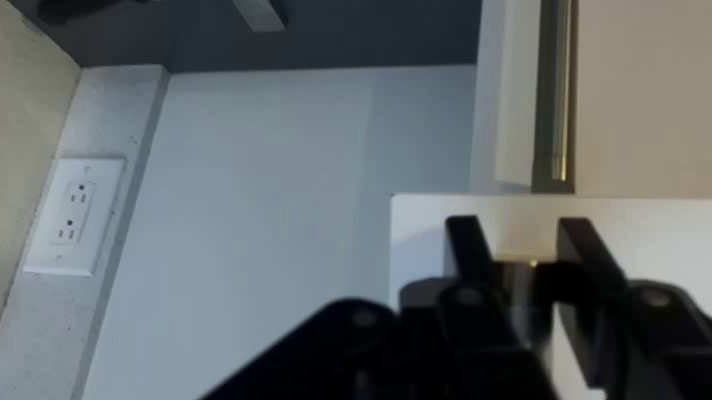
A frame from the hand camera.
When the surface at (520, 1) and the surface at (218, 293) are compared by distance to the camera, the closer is the surface at (520, 1).
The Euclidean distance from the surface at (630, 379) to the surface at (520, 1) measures 25.4 centimeters.
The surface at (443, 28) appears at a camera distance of 64.6 centimeters.
